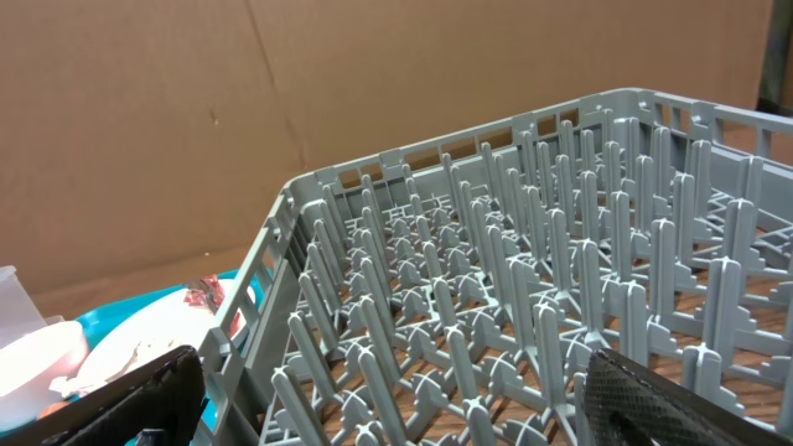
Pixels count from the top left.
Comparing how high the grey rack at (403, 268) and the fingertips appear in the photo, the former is higher.
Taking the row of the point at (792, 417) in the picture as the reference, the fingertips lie above it.
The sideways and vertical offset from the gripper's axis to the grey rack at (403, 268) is 9 millimeters to the right and 147 millimeters down.
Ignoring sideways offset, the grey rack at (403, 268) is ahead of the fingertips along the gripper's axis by 289 millimeters.
